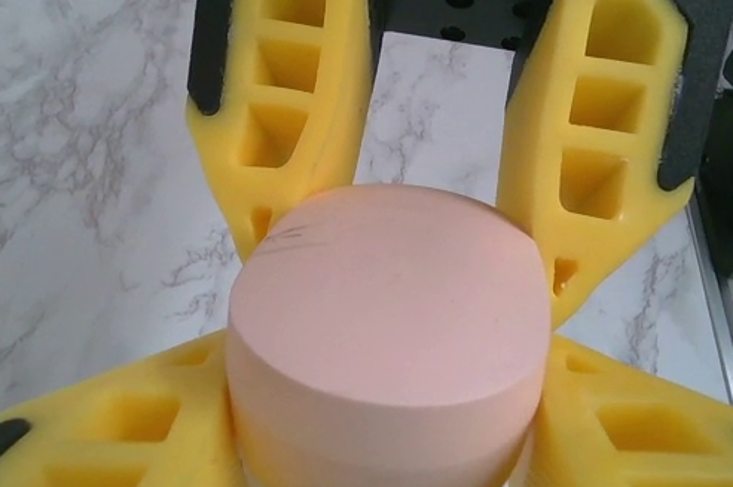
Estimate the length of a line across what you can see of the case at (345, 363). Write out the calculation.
Physical size ≈ 3.6 cm
Opposite edges: (226, 363), (544, 363)
Size in the image = 544 - 226 = 318 px
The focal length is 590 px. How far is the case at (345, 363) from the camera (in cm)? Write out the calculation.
Distance = focal length * physical size / size in the image = 590 * 3.6 / 318 = 6.7 cm
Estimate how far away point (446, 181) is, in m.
0.460
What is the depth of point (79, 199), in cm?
43.1
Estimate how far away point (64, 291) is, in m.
0.384
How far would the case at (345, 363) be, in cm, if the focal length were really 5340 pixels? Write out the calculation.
Distance = focal length * physical size / size in the image = 5340 * 3.6 / 318 = 60.5 cm
